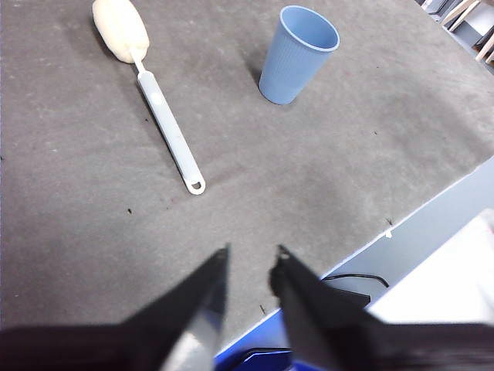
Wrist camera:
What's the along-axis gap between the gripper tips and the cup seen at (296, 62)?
34.7 cm
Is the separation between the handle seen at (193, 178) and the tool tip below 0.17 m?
no
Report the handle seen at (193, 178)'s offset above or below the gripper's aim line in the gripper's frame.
down by 5.1 cm
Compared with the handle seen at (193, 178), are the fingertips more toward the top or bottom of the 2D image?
bottom
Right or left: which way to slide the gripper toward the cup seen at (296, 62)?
right
